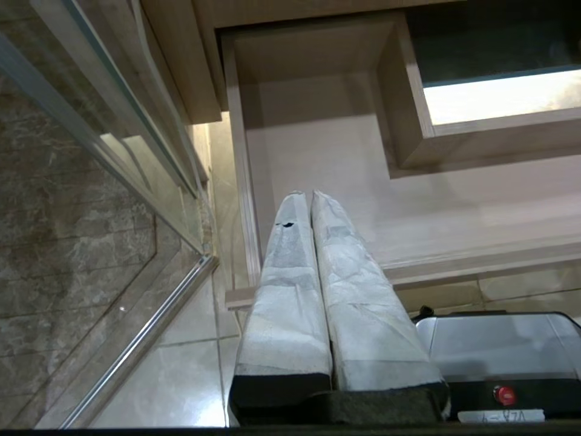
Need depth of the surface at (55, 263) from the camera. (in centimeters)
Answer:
81.1 cm.
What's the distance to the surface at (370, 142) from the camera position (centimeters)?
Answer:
68.3 cm.
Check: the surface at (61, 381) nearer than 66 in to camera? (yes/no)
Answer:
Yes.
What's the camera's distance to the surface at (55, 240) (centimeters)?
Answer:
82.7 cm.
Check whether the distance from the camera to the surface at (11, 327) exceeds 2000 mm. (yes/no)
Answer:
No.
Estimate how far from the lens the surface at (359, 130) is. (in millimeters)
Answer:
688 mm.
